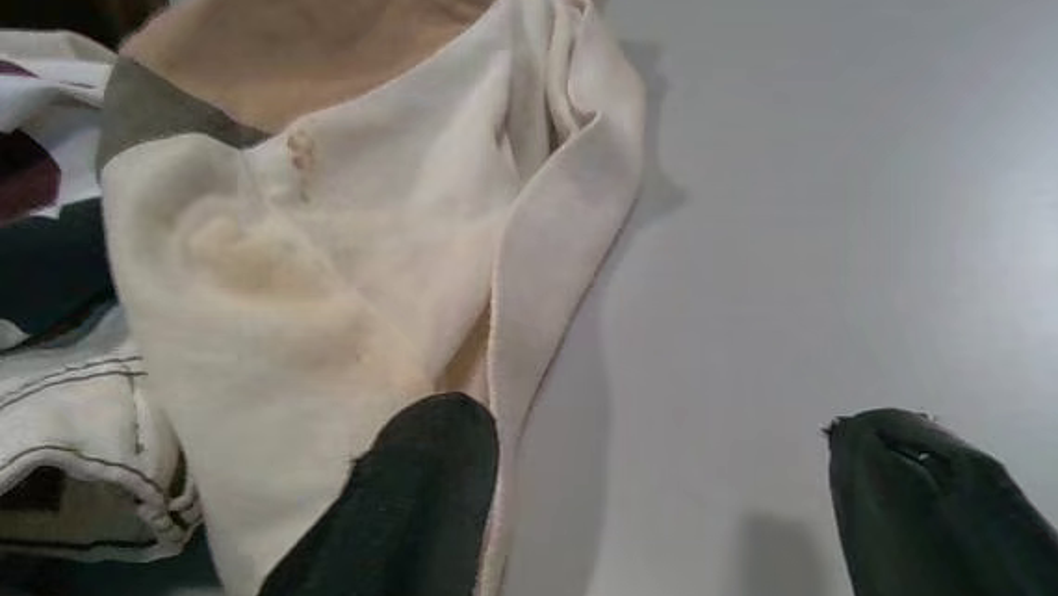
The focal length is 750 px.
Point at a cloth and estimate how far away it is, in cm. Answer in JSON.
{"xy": [381, 233], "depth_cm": 18.0}
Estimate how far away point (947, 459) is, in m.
0.079
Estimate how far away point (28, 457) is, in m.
0.130
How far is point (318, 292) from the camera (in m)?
0.161
